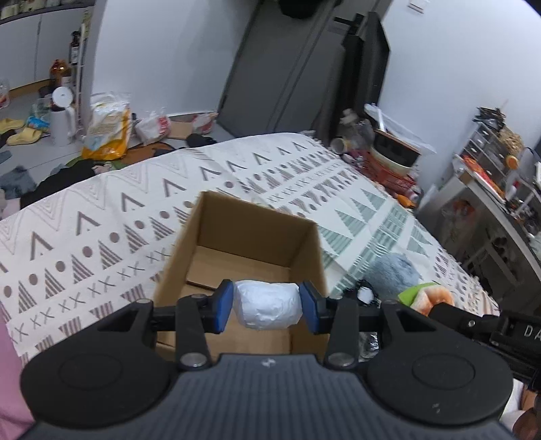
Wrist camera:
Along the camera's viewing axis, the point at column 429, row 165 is 37.2 in out.
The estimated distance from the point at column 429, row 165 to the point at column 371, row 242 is 29.7 in.
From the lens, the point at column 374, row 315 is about 3.7 in away.
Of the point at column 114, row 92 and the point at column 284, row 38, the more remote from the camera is the point at column 284, row 38.
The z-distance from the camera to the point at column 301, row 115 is 50.5 in.
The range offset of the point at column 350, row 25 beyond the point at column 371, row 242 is 15.3 in.
